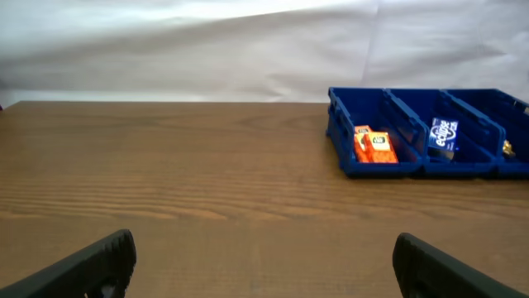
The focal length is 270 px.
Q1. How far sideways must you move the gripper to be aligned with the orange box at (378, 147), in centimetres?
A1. Right: 15.4 centimeters.

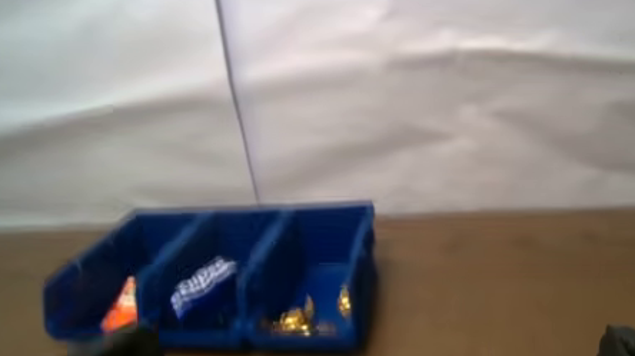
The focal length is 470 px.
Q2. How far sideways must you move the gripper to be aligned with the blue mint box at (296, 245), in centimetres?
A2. Left: 10.5 centimeters.

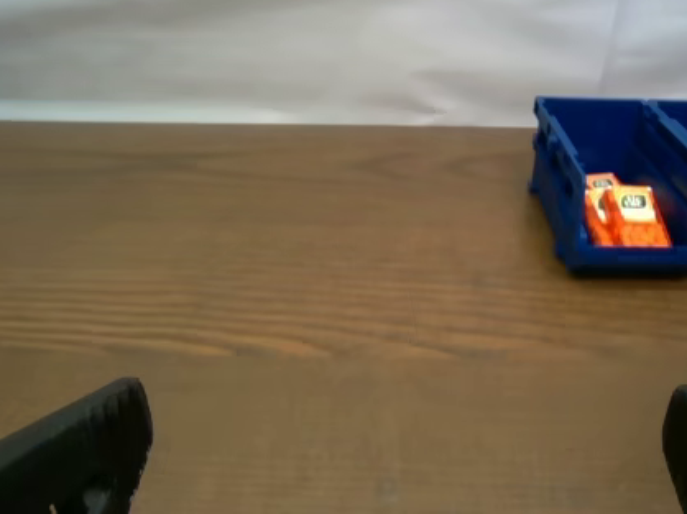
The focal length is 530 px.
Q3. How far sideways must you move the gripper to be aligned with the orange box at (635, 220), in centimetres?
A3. Right: 15.4 centimeters.

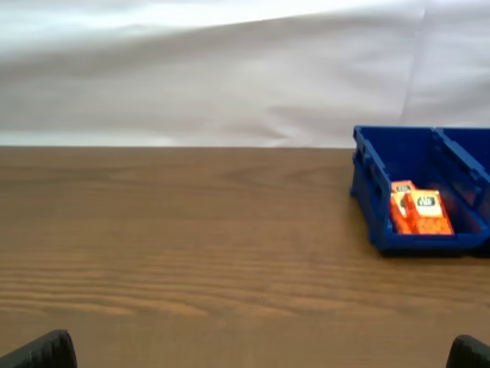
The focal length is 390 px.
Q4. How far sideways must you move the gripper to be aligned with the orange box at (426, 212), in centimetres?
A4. Right: 15.4 centimeters.

